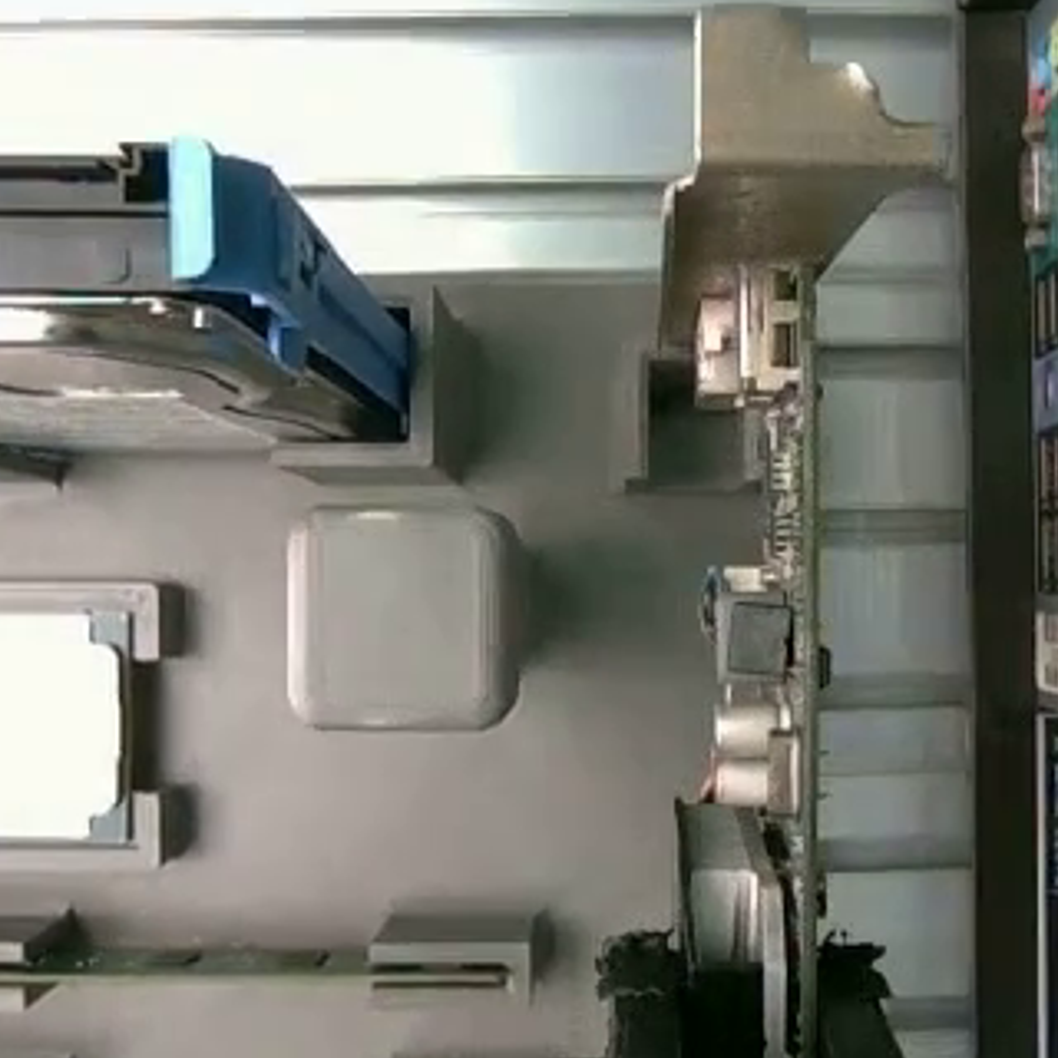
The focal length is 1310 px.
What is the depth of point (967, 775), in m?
0.315
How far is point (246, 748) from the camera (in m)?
0.305
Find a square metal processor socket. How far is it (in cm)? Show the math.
Location: (31, 788)
Edges: (39, 583), (39, 867)
Apparent size = 867 − 583 = 284 px
Physical size ≈ 6.4 cm
Depth = focal length × physical size / apparent size = 1310 × 6.4 / 284 = 29.5 cm
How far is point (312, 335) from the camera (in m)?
0.195
